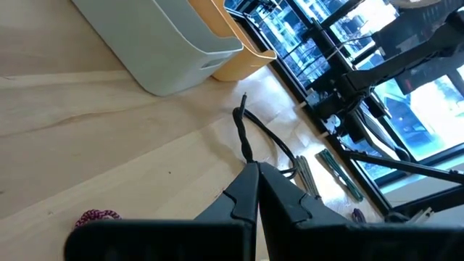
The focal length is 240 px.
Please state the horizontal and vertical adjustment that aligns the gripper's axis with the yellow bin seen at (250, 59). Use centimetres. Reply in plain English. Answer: Aligning the claw with the yellow bin seen at (250, 59) in the gripper's frame takes 1.4 centimeters to the right and 3.9 centimeters up.
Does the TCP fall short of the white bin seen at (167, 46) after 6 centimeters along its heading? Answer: Yes
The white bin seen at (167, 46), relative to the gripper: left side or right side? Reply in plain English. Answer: To line up with the white bin seen at (167, 46), the gripper must shift left.
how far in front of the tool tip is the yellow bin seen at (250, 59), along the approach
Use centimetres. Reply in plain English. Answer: Counting only the direction the gripper points, the yellow bin seen at (250, 59) is ahead of the jaw tips by 28.3 centimeters.
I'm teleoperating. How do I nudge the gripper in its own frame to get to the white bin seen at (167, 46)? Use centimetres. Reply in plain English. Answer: Measured from the fingertips in the gripper frame, the white bin seen at (167, 46) lies 7.4 centimeters to the left, 5.6 centimeters up and 13.9 centimeters forward.
